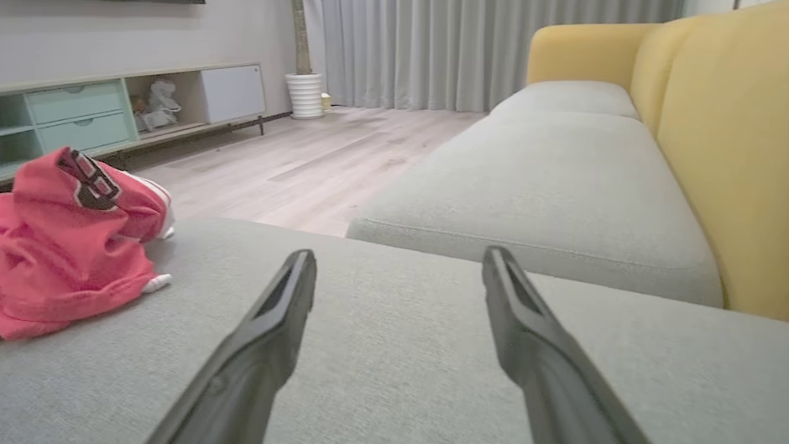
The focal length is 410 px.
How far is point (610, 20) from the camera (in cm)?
311.5
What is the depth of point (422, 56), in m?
3.799
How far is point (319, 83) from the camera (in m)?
3.574
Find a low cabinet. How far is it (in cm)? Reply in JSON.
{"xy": [39, 123], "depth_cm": 176.3}
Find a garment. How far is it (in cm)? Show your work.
Position in the image: (61, 253)
Edges: (22, 167), (79, 321)
Apparent size = sqrt((79 - 22)^2 + (321 - 167)^2) = 164 px
Real size: about 15.5 cm
Depth = focal length * real size / apparent size = 410 * 15.5 / 164 = 38.8 cm
